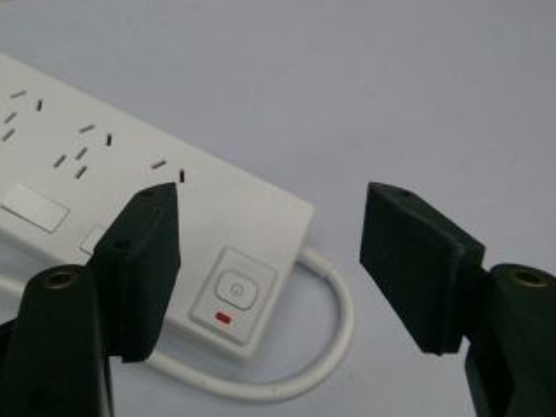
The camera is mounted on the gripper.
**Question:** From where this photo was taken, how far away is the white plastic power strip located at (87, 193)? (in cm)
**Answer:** 17 centimeters.

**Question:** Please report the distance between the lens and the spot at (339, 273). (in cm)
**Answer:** 20 centimeters.

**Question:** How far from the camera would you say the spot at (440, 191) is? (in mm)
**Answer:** 247 millimeters.

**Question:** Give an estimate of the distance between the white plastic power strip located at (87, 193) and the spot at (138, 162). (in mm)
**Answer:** 29 millimeters.

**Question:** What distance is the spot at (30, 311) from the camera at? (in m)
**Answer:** 0.06 meters.

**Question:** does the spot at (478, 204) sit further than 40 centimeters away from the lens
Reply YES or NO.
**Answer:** NO.

